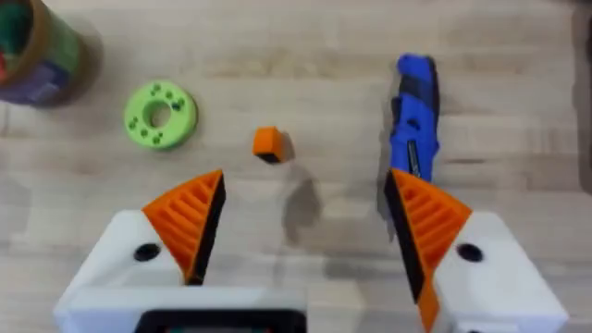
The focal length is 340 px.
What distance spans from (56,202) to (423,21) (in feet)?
1.732

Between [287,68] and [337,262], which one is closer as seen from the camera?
[337,262]

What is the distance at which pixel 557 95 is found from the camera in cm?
40.6

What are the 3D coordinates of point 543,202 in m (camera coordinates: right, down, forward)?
(0.280, 0.047, 0.389)

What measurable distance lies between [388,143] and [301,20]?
200mm

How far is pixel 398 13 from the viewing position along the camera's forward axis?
1.439 ft

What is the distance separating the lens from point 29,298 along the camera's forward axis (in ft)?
1.401

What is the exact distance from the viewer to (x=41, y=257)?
0.432m

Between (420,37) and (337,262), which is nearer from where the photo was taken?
(337,262)

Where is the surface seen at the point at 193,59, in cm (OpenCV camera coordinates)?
(-14.2, -13.6, 45.2)

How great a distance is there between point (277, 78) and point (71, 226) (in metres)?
0.325

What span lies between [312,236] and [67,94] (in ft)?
1.230

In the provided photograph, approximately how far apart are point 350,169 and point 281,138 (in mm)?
92

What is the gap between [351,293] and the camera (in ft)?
1.289

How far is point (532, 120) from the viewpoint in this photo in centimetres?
40.3

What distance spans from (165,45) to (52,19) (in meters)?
0.124

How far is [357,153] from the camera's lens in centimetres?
41.4

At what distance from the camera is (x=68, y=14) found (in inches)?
18.87

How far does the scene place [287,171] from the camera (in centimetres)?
41.8

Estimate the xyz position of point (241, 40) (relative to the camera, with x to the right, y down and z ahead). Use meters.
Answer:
(-0.078, -0.162, 0.450)

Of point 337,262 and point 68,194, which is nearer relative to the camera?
point 337,262
